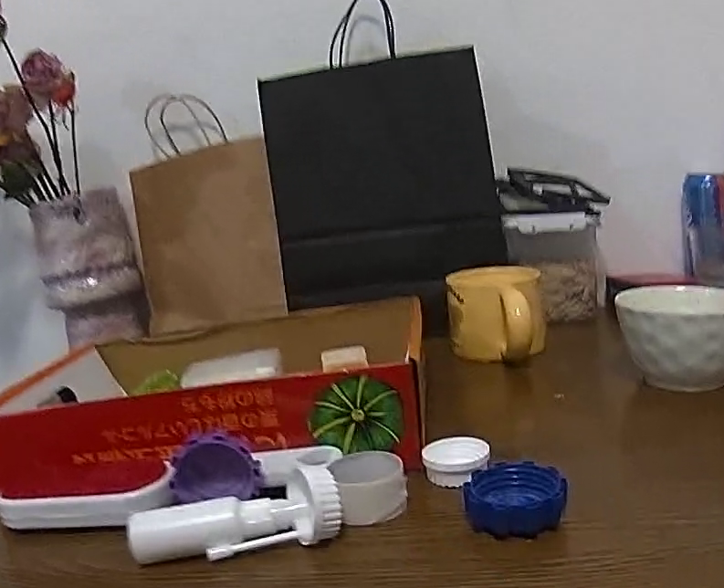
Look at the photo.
the spot at pixel (71, 289) depth from viewpoint (inches): 32.7
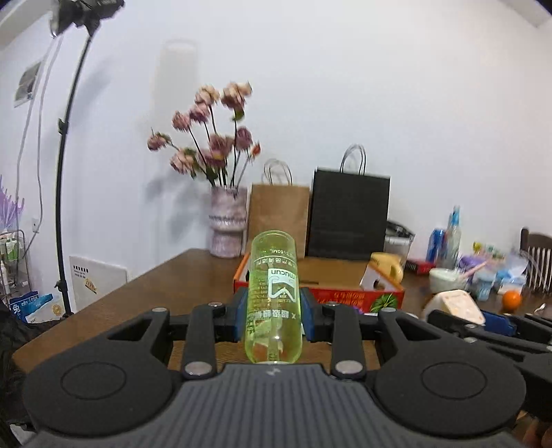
the spot at pixel (193, 323) depth from viewpoint (inches): 3.4
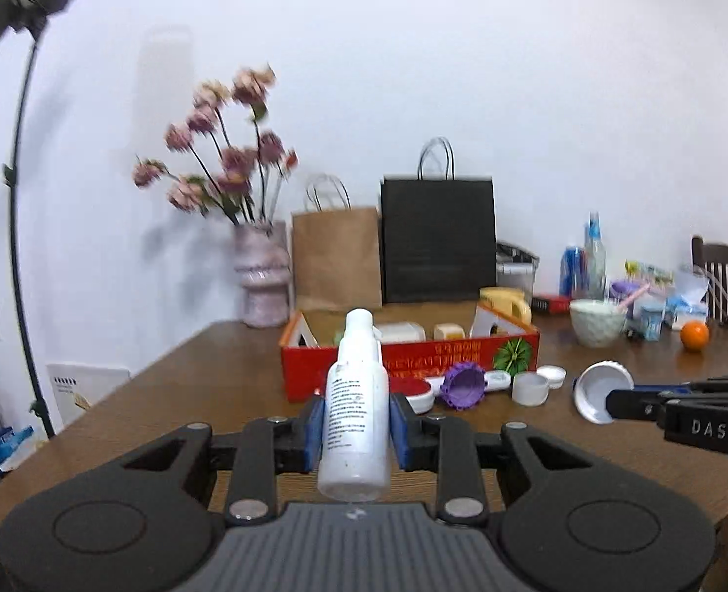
the spot at pixel (401, 93) depth from viewpoint (inches): 33.4
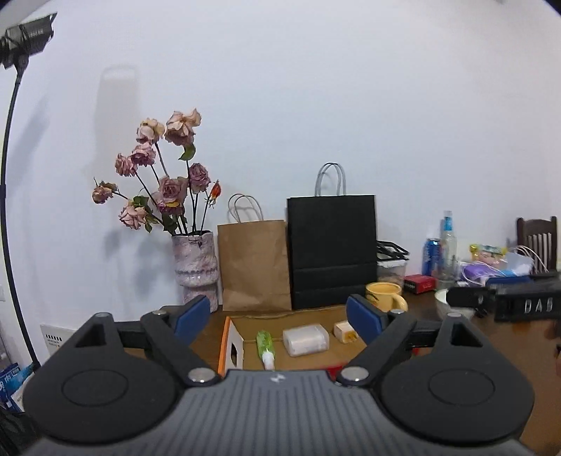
the spot at pixel (218, 165) depth from viewpoint (inches): 31.6
